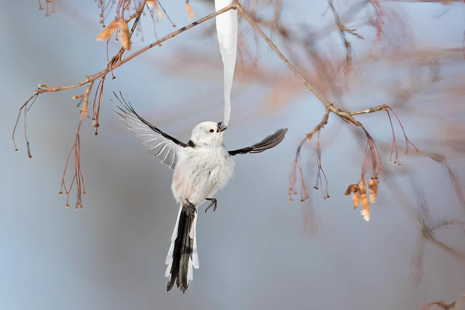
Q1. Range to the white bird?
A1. Approximately 406 mm.

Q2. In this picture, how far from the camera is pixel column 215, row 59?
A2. Approximately 566 mm.

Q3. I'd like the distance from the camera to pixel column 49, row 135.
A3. Approximately 544 mm.

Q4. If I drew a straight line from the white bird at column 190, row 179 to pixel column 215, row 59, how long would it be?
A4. Approximately 206 mm.

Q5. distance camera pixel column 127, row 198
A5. Approximately 555 mm.

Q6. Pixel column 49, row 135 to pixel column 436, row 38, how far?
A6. Approximately 432 mm.

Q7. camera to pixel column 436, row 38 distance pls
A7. Approximately 521 mm.

